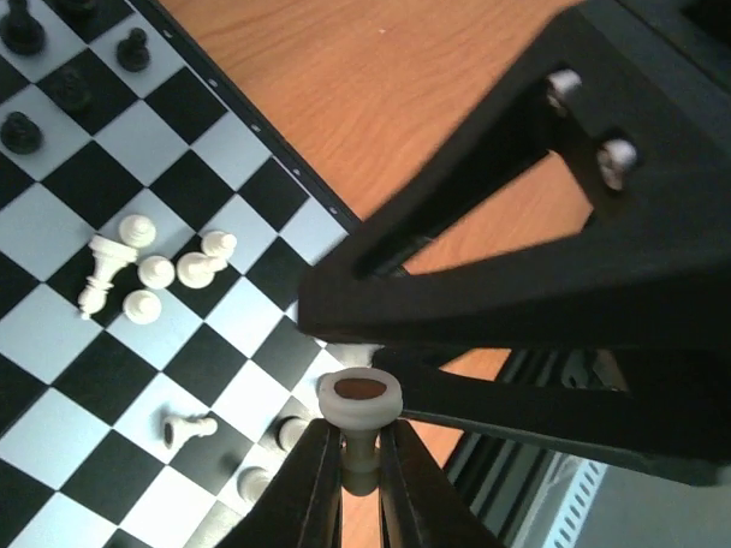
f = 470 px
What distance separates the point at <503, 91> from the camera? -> 88 mm
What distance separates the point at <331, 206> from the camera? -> 285 mm
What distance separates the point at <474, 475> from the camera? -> 353 mm
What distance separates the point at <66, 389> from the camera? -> 202 mm
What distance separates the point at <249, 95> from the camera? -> 278 mm
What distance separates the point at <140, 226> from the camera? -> 214 mm
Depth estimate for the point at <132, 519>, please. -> 211 mm
